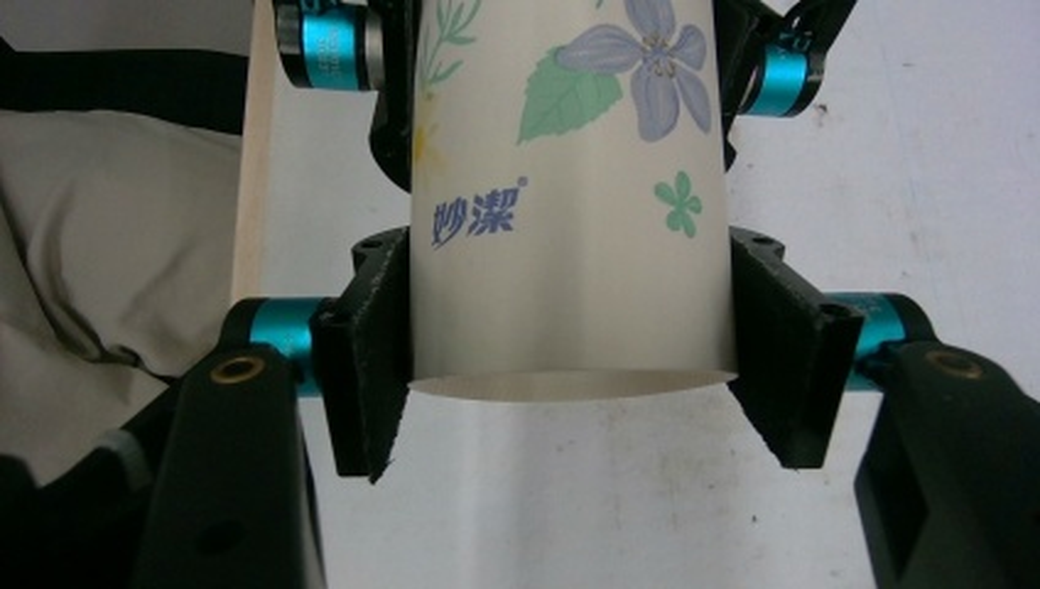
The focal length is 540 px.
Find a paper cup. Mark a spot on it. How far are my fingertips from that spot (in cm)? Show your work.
Where the fingertips would meet: at (561, 325), depth ≈ 11.2 cm
Paper cup: at (572, 300), depth ≈ 6.1 cm
Forward = object depth - fingertip depth = 6.1 - 11.2 = -5.1 cm
Right of the fingertips ≈ -0.3 cm
Down from the fingertips ≈ -0.6 cm
Straight-line distance = sqrt(forward^2 + right^2 + down^2) = sqrt((-5.1)^2 + (-0.3)^2 + (-0.6)^2) = 5.1 cm
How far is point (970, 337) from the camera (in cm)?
24.0
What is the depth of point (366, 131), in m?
0.237
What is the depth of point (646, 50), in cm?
6.7
